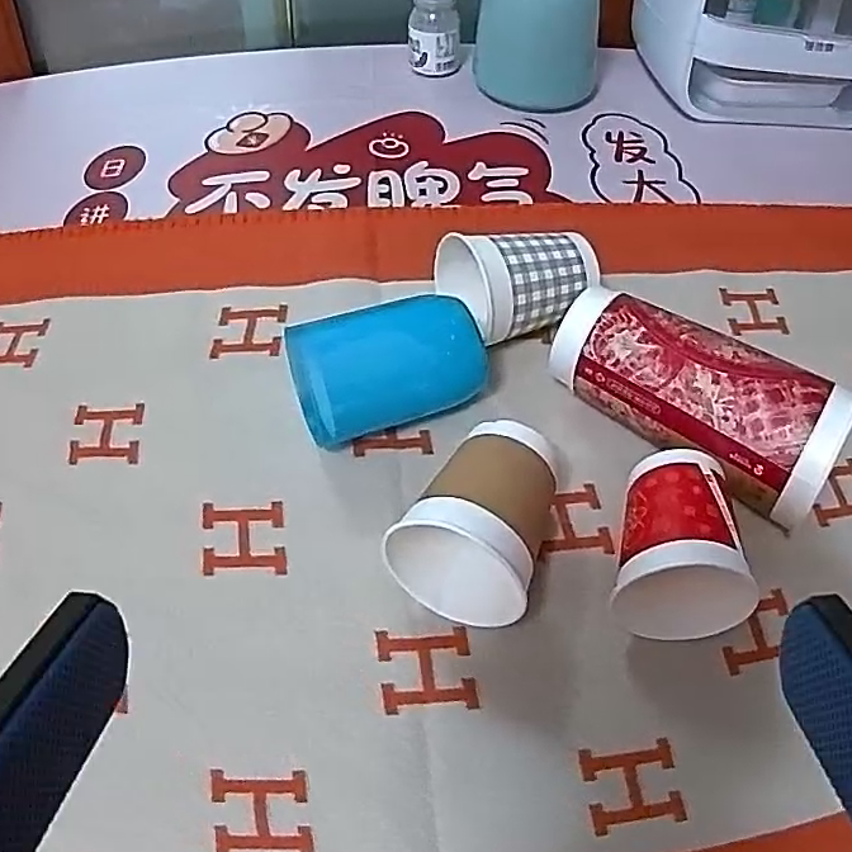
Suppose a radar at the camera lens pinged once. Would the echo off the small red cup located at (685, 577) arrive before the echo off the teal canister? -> yes
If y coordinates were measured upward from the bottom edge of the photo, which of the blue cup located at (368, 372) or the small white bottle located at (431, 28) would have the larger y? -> the small white bottle
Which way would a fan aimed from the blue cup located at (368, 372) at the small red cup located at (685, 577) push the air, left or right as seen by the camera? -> right
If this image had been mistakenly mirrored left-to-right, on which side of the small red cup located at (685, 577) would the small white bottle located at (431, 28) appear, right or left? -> right
